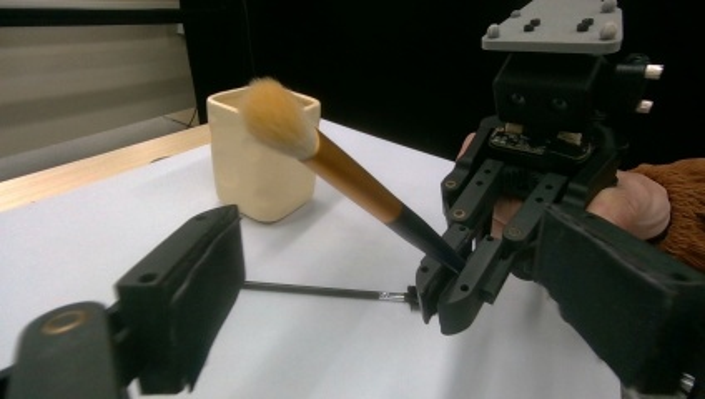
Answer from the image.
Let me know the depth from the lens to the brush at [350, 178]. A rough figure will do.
7 cm
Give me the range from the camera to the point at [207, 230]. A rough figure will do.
8 cm
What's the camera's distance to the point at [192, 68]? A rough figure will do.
128 cm
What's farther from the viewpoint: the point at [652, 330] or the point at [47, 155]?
The point at [47, 155]
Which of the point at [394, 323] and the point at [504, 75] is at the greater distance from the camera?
The point at [394, 323]
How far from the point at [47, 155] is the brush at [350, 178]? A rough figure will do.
161 cm
